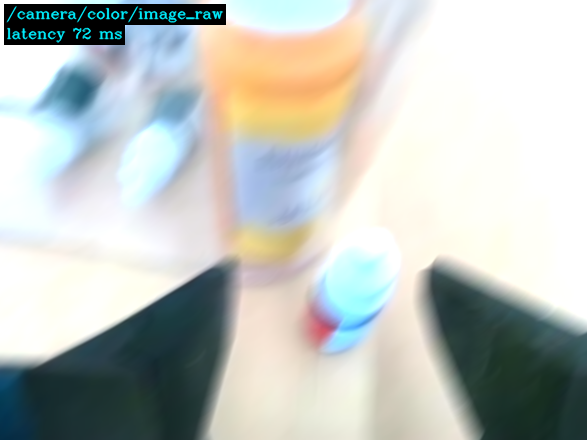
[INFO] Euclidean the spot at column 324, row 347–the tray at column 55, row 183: 11.7 cm
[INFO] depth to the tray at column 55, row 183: 15.1 cm
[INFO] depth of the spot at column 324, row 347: 12.3 cm
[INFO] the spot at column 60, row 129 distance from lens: 14.8 cm
